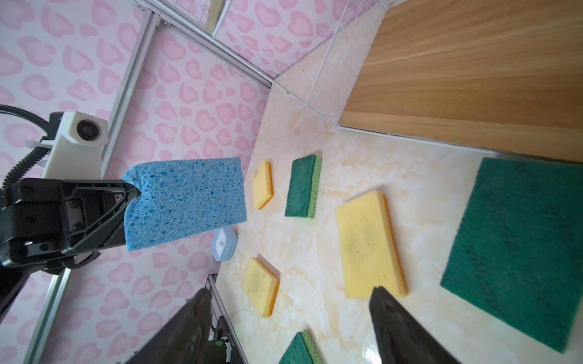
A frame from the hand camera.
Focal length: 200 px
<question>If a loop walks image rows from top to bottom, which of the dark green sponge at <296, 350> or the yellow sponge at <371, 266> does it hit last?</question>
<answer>the dark green sponge</answer>
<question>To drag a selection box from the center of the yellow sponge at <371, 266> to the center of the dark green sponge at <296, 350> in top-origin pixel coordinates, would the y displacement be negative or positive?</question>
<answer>positive</answer>
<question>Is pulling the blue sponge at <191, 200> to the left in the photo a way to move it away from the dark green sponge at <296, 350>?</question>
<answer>yes</answer>
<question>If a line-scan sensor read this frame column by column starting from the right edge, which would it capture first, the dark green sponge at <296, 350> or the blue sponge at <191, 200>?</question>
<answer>the dark green sponge</answer>
